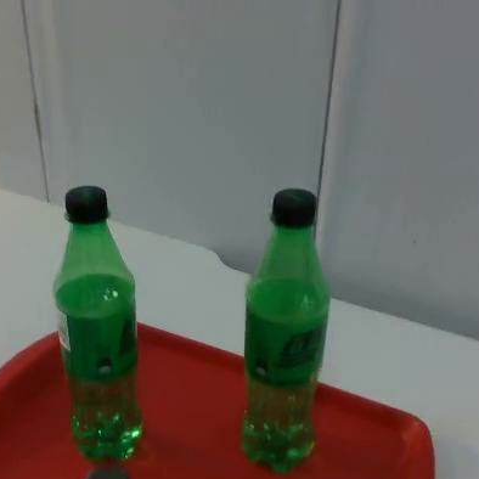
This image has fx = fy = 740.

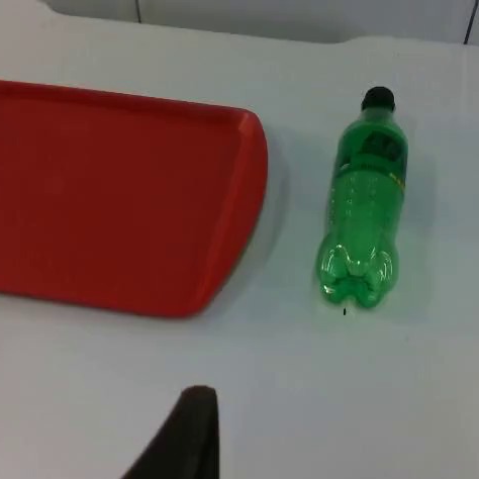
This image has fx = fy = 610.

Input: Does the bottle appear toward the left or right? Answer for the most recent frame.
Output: right
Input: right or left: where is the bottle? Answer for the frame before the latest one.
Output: left
